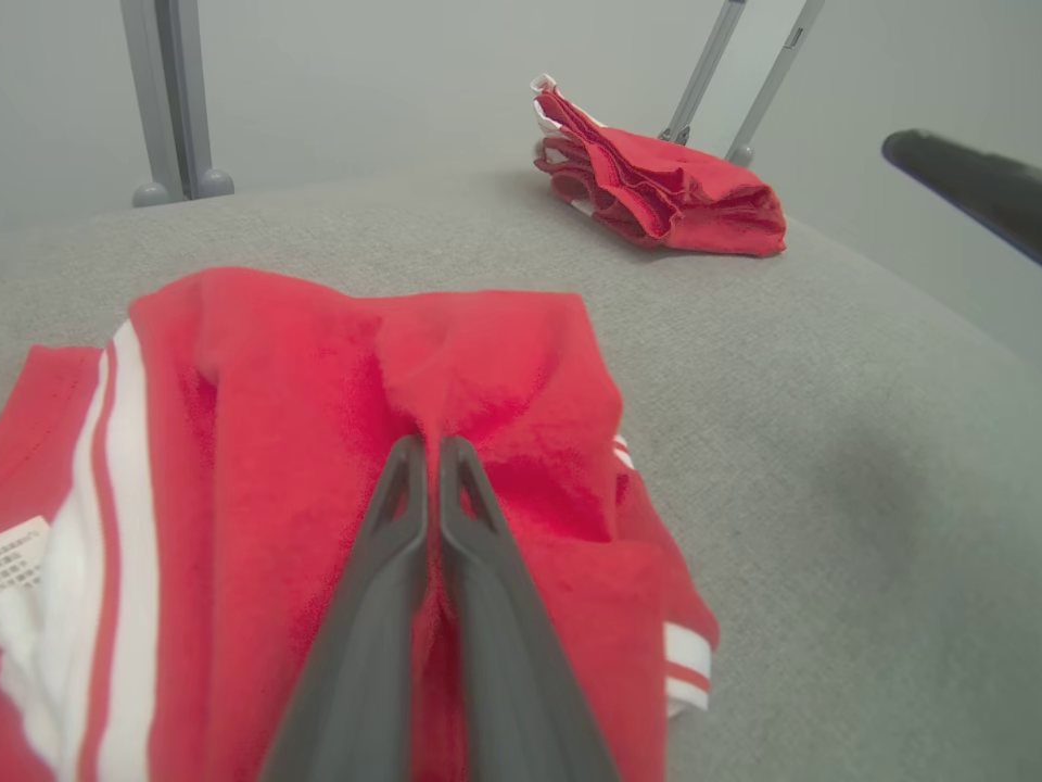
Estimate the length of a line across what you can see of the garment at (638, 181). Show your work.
Physical size ~ 19.5 cm
Endpoints: (542, 137), (783, 249)
Size in the image = sqrt((783 - 542)**2 + (249 - 137)**2) = 266 px
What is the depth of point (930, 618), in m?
0.198
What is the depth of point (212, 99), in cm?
57.5
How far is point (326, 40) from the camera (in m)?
0.607
